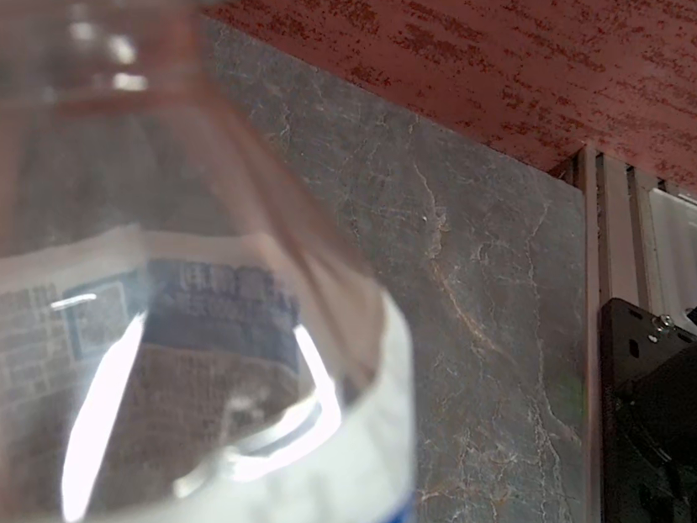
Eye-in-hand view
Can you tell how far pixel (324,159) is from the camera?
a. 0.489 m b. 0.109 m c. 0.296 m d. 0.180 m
a.
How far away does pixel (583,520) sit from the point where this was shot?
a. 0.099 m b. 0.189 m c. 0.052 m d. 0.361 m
d.
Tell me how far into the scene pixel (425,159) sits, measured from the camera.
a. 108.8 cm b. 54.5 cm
b.
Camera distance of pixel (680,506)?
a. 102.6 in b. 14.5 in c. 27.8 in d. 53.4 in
b.
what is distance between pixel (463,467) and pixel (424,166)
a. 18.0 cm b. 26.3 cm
b.
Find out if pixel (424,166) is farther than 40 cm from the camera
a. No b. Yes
b.
